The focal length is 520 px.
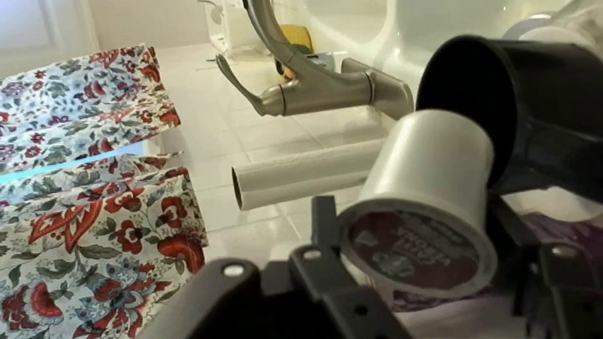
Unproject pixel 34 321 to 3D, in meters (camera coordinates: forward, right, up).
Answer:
(0.344, -0.173, -0.099)

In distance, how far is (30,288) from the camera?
35.7 cm

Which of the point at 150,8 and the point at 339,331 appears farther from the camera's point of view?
the point at 150,8

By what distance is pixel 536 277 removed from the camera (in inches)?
4.67

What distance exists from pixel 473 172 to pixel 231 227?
438 millimetres

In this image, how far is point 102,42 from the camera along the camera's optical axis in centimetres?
151.1

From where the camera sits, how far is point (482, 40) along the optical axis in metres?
0.22

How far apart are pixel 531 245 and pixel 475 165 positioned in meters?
0.03

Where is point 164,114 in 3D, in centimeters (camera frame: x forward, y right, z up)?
(73.4, -19.2, 7.8)

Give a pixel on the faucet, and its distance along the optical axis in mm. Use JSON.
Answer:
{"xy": [319, 81], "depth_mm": 768}

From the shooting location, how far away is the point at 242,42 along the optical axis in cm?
132.7

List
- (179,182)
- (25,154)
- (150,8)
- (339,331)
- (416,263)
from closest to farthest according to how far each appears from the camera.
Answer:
(339,331)
(416,263)
(179,182)
(25,154)
(150,8)

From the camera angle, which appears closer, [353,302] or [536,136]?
[353,302]

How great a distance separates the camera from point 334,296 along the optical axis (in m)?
0.10

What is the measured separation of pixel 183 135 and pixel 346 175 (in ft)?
1.42

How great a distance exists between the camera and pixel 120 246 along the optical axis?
0.38 metres

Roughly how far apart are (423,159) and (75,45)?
1288 millimetres

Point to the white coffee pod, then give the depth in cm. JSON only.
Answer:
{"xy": [425, 160], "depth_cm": 14.5}

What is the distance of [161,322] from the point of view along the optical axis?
0.331 ft
